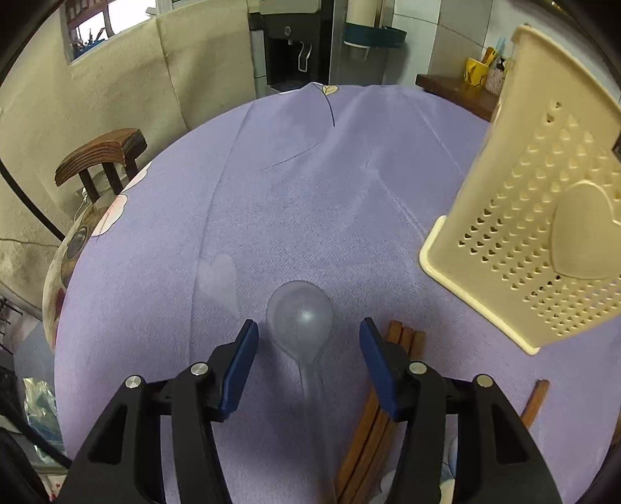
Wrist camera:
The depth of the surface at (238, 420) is 0.106 m.
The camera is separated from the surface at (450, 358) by 0.122 m.
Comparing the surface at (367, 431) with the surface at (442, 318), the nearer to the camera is the surface at (367, 431).
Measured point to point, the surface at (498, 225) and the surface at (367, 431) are 0.124 m apart.
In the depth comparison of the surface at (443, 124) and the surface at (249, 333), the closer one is the surface at (249, 333).
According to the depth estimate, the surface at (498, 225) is 0.088 m from the camera.
